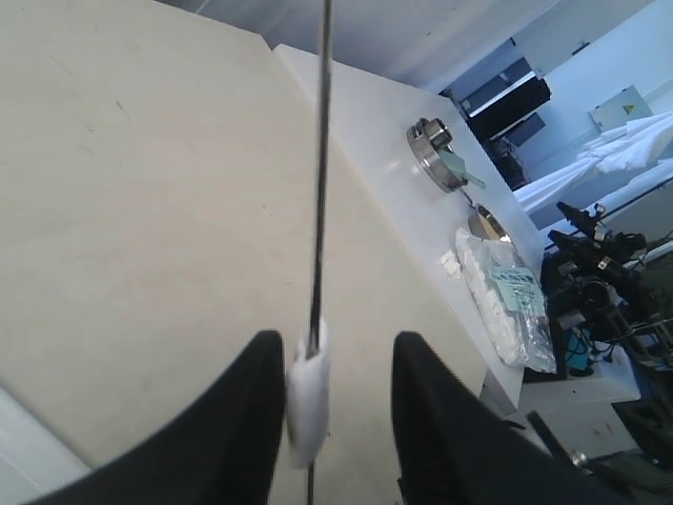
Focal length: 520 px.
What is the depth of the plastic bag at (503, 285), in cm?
99.6
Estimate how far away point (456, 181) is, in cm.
128.7
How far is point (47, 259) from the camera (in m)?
0.354
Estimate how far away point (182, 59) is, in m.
0.662
